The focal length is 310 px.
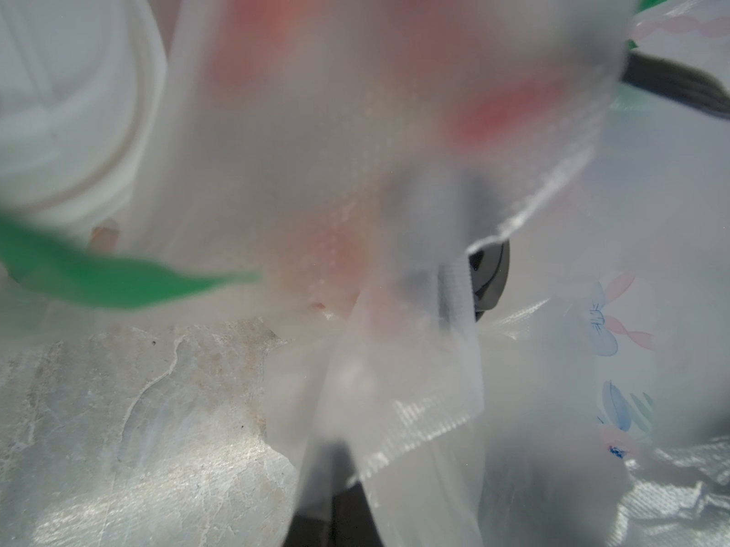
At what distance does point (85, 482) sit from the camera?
0.176 m

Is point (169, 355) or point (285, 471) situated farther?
point (285, 471)

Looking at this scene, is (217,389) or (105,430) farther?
(217,389)

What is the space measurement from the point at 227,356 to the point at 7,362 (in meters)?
0.127

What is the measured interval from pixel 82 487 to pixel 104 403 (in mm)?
48

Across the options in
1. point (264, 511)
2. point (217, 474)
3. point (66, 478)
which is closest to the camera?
point (66, 478)

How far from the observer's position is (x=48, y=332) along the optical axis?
171 mm

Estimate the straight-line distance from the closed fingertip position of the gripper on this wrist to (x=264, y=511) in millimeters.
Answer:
221

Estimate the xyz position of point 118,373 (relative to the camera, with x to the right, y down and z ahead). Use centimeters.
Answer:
(-16.8, 6.4, 19.2)

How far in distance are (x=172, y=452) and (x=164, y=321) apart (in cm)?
9.0

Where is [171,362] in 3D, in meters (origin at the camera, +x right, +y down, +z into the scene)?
(-0.144, 0.062, 0.214)

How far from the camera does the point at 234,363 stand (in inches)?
9.57

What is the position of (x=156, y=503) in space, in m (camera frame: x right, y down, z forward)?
(-0.148, 0.152, 0.200)

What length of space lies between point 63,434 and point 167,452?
0.064m

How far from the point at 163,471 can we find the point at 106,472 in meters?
0.034

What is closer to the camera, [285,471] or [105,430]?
[105,430]

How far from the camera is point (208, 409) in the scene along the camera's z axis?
22.7 cm

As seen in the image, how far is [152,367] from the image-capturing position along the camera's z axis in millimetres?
205

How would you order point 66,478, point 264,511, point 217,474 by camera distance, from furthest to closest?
point 264,511 > point 217,474 > point 66,478

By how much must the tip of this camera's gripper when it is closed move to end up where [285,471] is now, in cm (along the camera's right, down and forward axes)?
(-6.3, 11.3, 17.0)

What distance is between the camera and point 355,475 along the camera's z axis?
7.7 centimetres

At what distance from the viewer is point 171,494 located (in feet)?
0.679

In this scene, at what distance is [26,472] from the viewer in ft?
0.522

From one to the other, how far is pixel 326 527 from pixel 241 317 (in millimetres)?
206

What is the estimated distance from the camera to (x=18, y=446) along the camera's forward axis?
158mm
